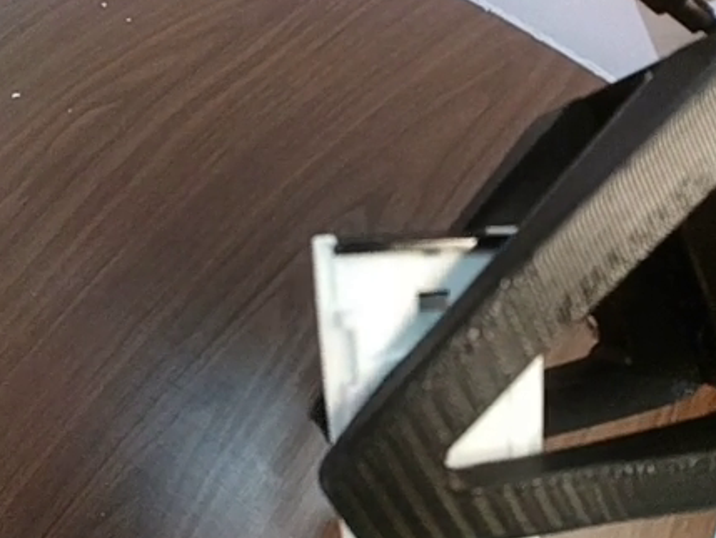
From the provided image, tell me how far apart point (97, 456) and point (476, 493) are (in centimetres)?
23.5

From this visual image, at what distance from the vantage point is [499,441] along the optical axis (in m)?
0.067

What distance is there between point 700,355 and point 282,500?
0.660 feet

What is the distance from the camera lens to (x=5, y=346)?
0.261 meters

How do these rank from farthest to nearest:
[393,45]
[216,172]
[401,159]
[393,45] → [401,159] → [216,172]

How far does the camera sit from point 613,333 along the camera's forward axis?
104 mm

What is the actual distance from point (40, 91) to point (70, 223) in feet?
0.418

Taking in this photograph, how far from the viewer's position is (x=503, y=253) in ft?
0.208

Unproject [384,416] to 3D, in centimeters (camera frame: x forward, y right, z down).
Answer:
(6.3, 0.3, 1.7)

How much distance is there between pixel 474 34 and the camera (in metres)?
0.437

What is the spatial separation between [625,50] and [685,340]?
42.5cm

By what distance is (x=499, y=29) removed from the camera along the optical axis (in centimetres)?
44.6

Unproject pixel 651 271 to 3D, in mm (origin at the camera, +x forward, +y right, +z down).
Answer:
(93, 54, 0)

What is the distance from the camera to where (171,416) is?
0.256 metres

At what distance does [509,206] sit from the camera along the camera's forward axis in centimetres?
10.1

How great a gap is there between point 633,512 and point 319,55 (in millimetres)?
389

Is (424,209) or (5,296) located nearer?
(5,296)

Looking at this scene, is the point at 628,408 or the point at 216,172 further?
the point at 216,172

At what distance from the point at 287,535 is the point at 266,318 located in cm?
10.9

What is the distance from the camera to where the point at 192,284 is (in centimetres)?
29.2

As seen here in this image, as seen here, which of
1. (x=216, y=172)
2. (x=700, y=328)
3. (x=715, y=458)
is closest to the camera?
(x=715, y=458)

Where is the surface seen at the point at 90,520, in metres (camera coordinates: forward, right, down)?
(0.225, -0.128, 0.112)
